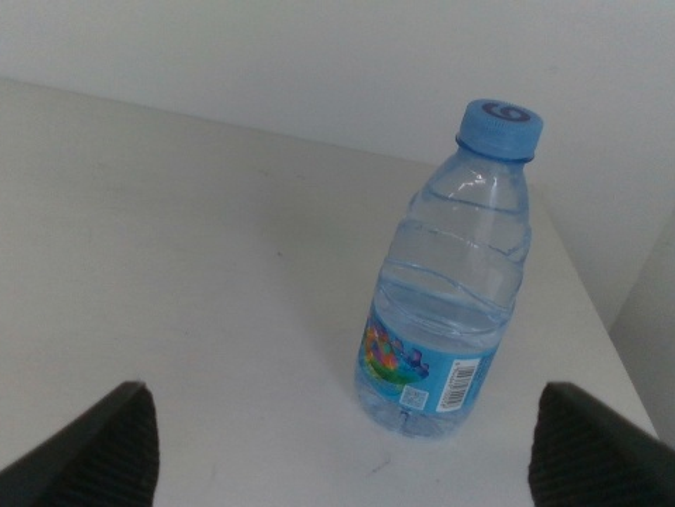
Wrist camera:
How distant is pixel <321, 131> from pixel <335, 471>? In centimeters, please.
39.5cm.
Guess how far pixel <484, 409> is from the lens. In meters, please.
0.348m.
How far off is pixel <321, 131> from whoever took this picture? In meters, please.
0.622m.
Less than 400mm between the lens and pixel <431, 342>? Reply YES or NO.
YES.
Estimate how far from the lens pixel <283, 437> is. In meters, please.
0.305m.
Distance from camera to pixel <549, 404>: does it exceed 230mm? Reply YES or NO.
NO.
